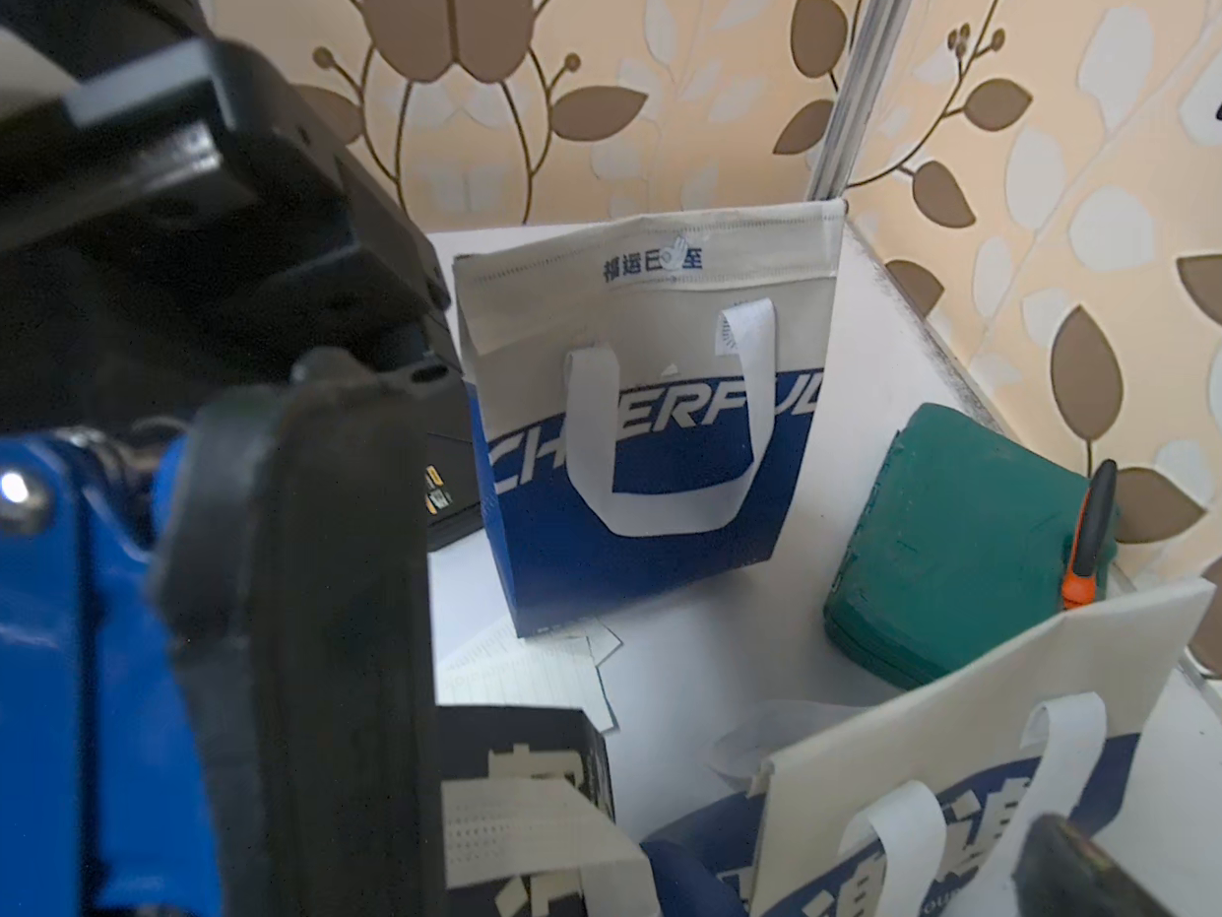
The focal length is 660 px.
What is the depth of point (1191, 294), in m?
0.519
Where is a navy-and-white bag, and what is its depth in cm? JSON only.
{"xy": [647, 328], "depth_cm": 32.5}
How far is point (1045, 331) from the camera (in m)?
0.638
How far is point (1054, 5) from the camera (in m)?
0.577
